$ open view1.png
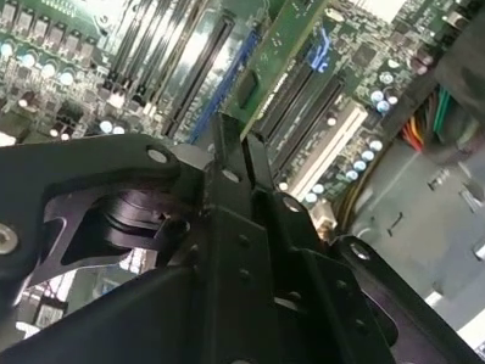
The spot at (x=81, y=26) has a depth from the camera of 29.0 cm.
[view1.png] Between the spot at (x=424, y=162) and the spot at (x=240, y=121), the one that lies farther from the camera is the spot at (x=424, y=162).
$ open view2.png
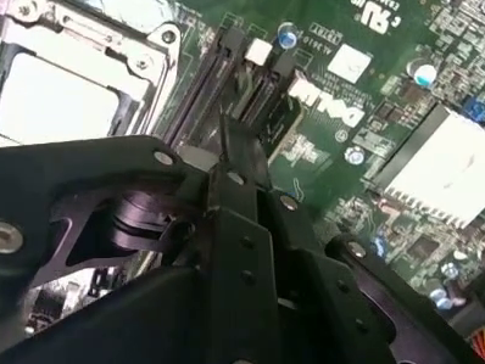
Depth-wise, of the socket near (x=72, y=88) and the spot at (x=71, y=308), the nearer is the socket near (x=72, y=88).
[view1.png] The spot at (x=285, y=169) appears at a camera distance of 34.8 cm.
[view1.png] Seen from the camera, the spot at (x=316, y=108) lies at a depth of 32.3 cm.
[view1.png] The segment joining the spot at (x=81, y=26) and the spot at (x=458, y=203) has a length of 24.2 cm.
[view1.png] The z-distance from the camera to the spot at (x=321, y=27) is 29.5 cm.
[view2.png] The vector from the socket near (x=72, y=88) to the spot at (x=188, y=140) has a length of 5.1 cm.
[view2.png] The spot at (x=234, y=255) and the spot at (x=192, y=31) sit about 11.3 cm from each other.
